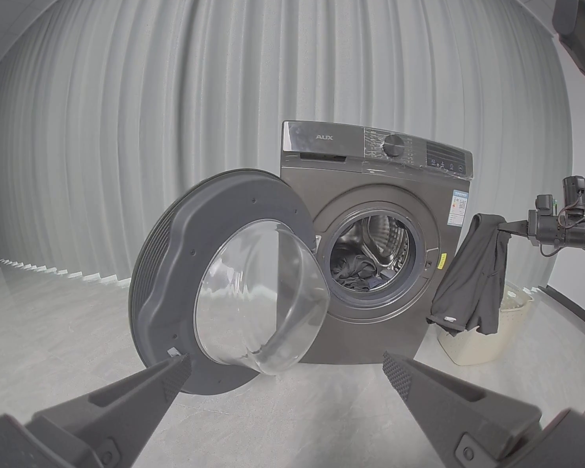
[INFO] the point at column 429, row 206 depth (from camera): 0.551 meters
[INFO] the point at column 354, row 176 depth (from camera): 0.538 meters
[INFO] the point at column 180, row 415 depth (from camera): 0.450 meters
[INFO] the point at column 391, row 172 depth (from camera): 0.528 meters
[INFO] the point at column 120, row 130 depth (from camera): 0.914 meters
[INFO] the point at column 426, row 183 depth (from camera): 0.532 meters
